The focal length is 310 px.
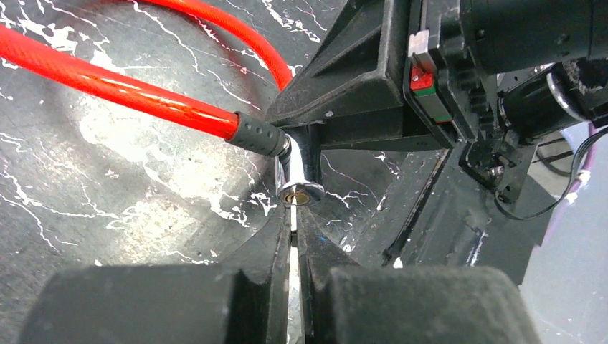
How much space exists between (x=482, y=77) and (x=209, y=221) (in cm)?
18.4

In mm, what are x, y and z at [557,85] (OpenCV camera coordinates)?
(235, -81, 277)

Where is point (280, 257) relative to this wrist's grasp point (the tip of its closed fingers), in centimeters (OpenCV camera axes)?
(-0.3, 0.5, -6.3)

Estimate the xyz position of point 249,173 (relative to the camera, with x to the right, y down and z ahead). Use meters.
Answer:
(-0.038, -0.002, 0.240)

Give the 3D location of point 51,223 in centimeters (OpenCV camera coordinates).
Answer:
(-15.5, 3.1, 19.3)

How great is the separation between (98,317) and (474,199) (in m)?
0.33

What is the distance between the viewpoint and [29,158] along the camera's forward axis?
0.20m

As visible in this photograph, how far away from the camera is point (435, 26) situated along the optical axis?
100 millimetres

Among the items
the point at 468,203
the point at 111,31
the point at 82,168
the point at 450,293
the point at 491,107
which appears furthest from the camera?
the point at 468,203

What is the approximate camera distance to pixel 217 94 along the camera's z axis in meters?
0.25

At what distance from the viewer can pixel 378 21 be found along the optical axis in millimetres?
136

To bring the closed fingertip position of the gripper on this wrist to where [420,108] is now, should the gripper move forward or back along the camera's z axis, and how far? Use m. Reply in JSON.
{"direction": "back", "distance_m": 0.027}

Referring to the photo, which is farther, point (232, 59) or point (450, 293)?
point (232, 59)

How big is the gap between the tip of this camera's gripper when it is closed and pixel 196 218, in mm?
99

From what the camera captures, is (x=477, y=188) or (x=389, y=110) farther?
(x=477, y=188)

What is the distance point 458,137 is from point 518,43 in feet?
0.15

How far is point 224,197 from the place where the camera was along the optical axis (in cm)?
22.9

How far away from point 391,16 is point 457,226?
23.2 centimetres

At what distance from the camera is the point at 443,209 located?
0.29 metres

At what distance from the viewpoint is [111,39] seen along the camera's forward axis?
0.24 meters

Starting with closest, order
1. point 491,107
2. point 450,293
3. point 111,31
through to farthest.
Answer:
point 450,293
point 491,107
point 111,31

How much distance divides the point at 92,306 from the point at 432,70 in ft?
0.37

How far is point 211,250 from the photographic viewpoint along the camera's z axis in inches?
8.50

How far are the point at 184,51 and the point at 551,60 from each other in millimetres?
242

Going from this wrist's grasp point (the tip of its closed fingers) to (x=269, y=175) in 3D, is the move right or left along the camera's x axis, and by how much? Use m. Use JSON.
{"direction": "left", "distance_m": 0.020}

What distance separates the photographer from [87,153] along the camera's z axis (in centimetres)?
21.0

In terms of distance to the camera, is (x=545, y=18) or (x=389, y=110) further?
(x=389, y=110)
